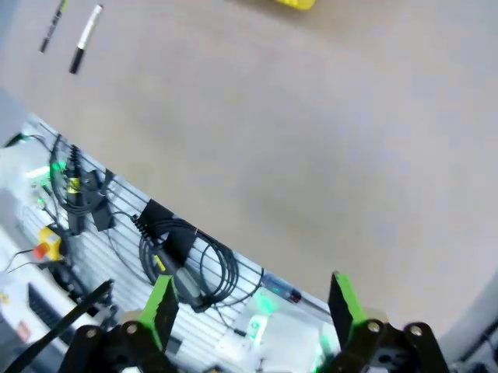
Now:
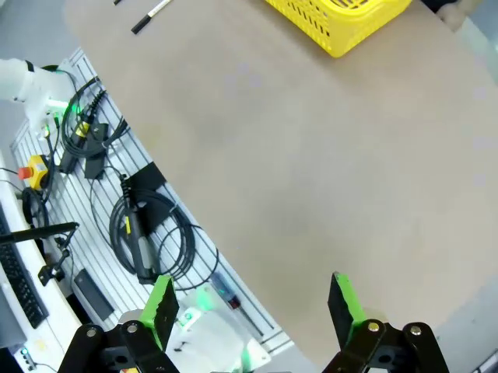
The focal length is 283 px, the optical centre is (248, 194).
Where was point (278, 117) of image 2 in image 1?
[274, 113]
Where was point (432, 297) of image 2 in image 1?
[468, 267]
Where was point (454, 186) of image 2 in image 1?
[474, 150]
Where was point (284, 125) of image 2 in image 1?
[282, 121]
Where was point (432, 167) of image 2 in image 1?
[449, 134]
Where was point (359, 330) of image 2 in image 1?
on the gripper
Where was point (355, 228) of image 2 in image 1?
[379, 216]
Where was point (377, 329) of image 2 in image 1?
on the gripper
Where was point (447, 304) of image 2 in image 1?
[483, 271]
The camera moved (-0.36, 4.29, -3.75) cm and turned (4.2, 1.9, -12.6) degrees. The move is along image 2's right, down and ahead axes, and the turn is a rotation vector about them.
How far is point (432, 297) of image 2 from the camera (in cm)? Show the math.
Same point in image 1: (468, 267)
Lens distortion: too large to triangulate
Depth by eye: about 37.7 cm
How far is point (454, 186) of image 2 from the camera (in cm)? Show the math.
Same point in image 1: (474, 150)
Lens distortion: too large to triangulate
Depth by eye: about 35.3 cm
